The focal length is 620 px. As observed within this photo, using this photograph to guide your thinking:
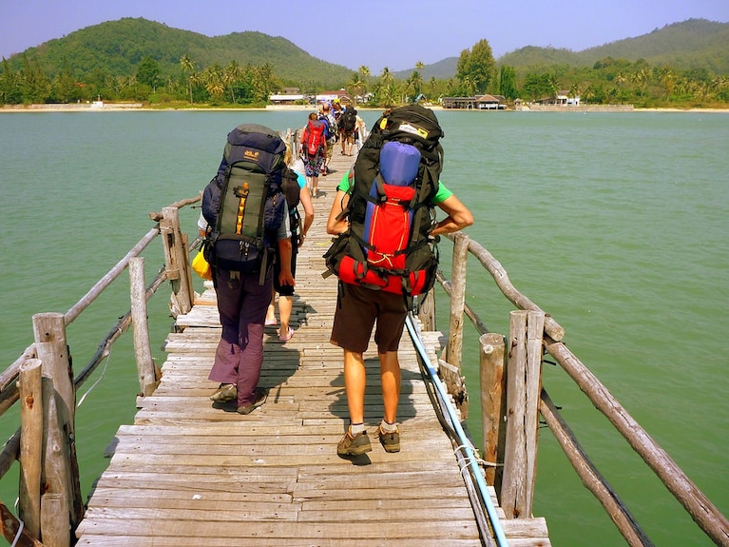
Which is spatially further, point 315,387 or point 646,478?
point 646,478

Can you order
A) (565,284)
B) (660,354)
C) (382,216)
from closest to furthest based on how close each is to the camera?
(382,216) < (660,354) < (565,284)

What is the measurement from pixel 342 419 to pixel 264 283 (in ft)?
3.94

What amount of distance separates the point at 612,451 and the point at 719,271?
368 inches

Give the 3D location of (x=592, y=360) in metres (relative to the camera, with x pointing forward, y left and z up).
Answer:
(9.67, -3.55, -1.35)

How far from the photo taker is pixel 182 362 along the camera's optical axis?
5527 mm

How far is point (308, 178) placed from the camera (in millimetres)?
14622

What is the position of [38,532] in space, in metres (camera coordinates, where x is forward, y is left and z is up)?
(3.51, 1.88, -1.49)

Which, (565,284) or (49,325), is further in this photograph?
(565,284)

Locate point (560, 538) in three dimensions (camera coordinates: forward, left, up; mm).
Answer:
(5860, -1849, -2506)

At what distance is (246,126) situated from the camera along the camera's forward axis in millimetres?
4030

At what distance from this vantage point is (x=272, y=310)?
21.2 feet

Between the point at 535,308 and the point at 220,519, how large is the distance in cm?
225

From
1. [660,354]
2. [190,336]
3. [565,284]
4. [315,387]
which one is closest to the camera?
[315,387]

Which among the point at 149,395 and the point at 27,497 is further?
the point at 149,395

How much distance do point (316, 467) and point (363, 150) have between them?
2031mm

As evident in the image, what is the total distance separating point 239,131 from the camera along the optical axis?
158 inches

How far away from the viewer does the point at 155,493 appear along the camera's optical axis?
12.1 ft

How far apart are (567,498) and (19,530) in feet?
16.6

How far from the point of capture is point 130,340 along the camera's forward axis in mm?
10281

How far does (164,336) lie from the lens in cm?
1015

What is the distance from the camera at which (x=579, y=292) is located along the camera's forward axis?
511 inches

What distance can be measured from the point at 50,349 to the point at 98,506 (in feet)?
3.15
